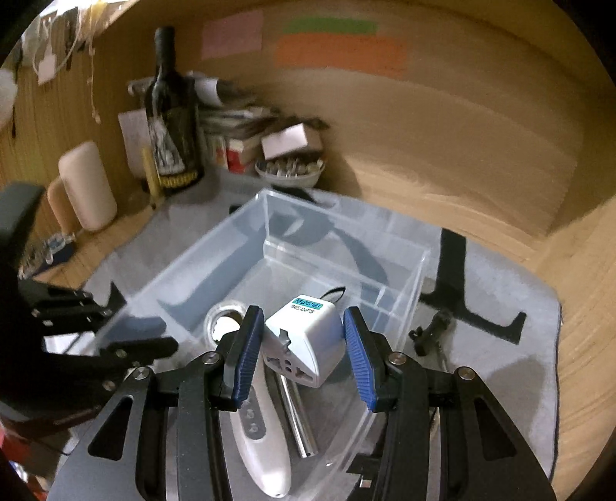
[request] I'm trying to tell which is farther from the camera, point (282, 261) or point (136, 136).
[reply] My answer is point (136, 136).
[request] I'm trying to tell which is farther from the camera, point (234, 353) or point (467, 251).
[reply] My answer is point (467, 251).
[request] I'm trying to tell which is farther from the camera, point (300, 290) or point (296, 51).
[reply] My answer is point (296, 51).
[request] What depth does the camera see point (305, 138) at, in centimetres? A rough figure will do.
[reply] Roughly 30cm.
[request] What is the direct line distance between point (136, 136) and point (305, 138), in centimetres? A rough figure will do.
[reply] Looks like 31cm.
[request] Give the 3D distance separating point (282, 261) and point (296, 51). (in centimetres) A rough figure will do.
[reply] Somewhere around 33cm.
